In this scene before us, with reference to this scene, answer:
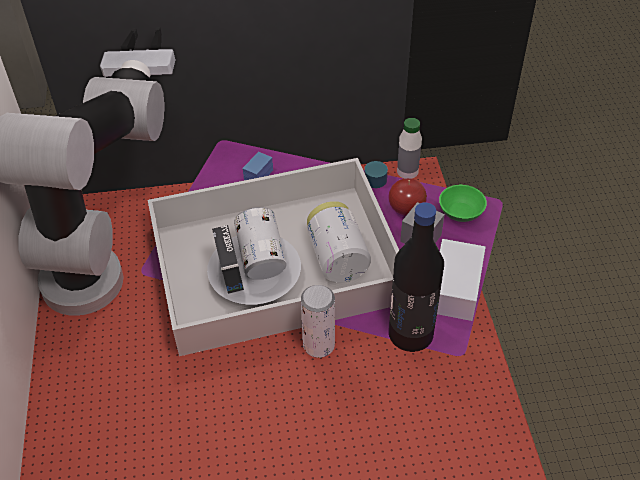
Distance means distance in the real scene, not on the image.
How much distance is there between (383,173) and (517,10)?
1.19 meters

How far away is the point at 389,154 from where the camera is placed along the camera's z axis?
2.11 m

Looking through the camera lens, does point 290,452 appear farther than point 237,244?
No

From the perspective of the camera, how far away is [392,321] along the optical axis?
1.35 meters

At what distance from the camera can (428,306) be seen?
1288mm

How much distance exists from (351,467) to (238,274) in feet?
1.22

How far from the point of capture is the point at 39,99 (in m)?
3.07

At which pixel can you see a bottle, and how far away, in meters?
[409,149], 1.588 meters

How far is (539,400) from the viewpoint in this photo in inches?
88.59

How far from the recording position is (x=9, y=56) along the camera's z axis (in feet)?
9.58

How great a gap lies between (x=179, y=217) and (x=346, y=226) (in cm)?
33.0

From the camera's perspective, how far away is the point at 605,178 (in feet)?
9.22

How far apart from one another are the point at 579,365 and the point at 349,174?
1097 millimetres

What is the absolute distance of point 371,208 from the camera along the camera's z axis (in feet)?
5.00

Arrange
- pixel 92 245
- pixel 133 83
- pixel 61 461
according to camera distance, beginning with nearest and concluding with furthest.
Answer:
pixel 61 461
pixel 92 245
pixel 133 83

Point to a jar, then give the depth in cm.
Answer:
[337,242], 141.8 cm

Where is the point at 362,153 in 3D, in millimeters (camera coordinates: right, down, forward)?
(107, -218, 2090)

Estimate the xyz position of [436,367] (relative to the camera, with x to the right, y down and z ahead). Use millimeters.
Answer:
(190, 208, 1355)

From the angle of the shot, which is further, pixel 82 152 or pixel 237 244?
pixel 237 244
